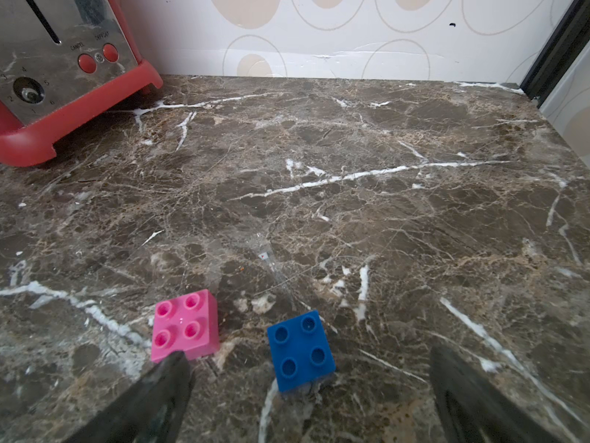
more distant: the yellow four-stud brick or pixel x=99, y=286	Not in the image.
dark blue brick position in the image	x=300, y=351
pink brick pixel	x=186, y=325
